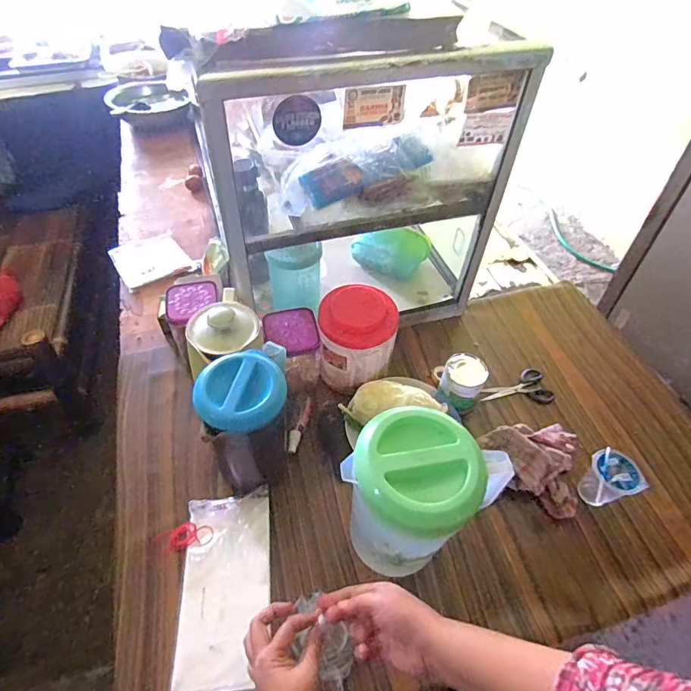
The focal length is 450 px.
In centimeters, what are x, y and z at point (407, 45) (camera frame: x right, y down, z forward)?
(8.2, -40.1, 59.4)

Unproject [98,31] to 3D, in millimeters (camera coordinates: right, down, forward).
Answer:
(-1119, -1423, 1958)

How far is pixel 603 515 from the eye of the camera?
2.533 feet

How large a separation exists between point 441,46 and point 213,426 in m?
0.59

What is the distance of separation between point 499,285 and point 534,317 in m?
0.12

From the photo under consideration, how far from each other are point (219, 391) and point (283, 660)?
0.31 metres

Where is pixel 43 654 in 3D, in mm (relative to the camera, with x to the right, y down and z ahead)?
(-958, 977, 1434)

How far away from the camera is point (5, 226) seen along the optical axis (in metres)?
1.97

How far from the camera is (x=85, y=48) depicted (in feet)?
6.30

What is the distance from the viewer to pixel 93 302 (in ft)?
5.60

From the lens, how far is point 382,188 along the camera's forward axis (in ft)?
2.48

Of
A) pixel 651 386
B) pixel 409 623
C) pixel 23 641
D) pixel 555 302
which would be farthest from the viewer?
pixel 23 641

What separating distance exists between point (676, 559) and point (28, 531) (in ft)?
5.85

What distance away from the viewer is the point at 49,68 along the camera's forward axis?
1.88 metres

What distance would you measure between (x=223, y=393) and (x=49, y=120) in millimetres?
2183

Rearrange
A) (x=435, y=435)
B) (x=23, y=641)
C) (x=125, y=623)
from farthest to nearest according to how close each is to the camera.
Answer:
(x=23, y=641), (x=125, y=623), (x=435, y=435)

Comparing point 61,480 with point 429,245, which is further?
point 61,480

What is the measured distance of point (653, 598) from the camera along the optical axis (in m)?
0.70

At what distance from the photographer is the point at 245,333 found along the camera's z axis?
72.9cm

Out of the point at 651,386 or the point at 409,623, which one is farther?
the point at 651,386

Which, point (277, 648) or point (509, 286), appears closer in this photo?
point (277, 648)

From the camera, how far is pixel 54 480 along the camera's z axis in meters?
1.58

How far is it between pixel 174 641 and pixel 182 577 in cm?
7.9
